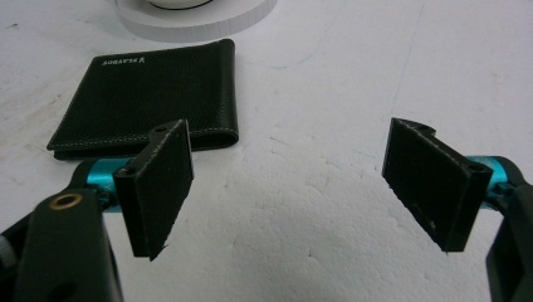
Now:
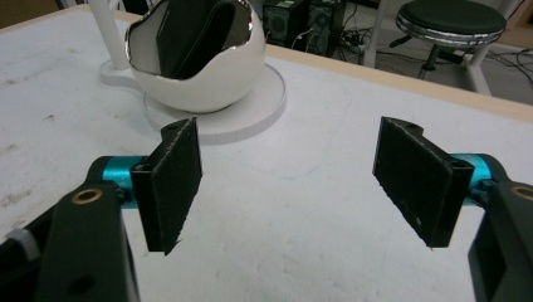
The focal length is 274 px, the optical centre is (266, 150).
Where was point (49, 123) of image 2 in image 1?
[13, 32]
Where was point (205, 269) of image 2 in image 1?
hidden
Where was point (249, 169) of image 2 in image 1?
[234, 61]
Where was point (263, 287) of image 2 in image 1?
[247, 166]
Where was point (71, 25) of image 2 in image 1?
out of view
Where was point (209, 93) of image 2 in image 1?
out of view
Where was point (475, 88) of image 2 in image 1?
hidden
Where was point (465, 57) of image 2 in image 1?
out of view
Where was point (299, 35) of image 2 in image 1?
out of view
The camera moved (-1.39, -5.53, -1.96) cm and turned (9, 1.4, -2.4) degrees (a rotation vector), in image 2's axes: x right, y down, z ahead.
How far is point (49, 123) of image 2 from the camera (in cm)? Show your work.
Match in image 1: (13, 32)
Lens distortion: small
Corrected for the turn = (13, 32) rotated by (-9, -1.4, 2.4) degrees = (19, 68)
Shift in y = 68 - 123 = -55 px
Pixels from centre = 68 - 150 = -82 px
Depth = (focal length × move down - pixels from centre × move ahead) / shift = (274 × (-5.53) - (-82) × (-1.96)) / (-55) = (-1515.22 - 160.72) / (-55) = -1675.94 / (-55) = 30.5 cm
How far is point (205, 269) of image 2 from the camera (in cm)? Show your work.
Match in image 1: hidden, so can't triangulate
Estimated depth ≈ 18.5 cm
